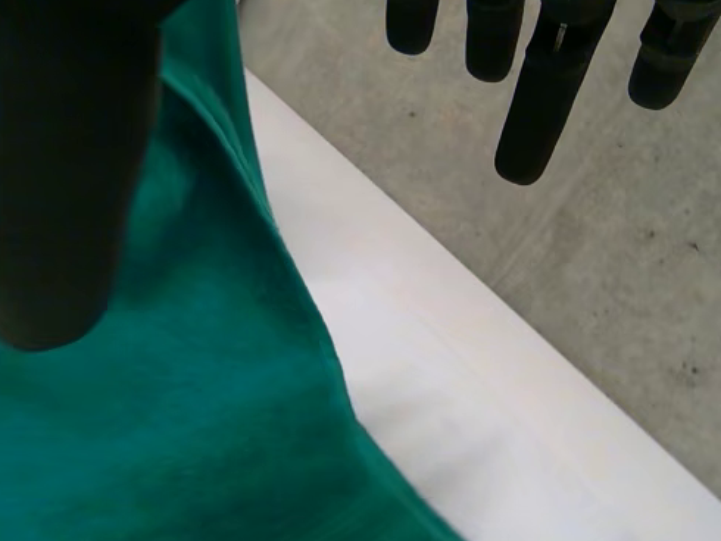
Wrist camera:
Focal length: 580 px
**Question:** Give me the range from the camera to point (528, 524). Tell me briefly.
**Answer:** Looks like 35.3 centimetres.

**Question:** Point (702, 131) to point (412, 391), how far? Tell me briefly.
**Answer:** approx 36.7 centimetres

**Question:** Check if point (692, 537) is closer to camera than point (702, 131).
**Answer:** yes

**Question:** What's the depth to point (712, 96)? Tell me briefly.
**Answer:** Approximately 51.2 centimetres.

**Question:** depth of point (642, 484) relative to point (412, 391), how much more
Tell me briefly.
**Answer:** It's 6.2 centimetres farther away.

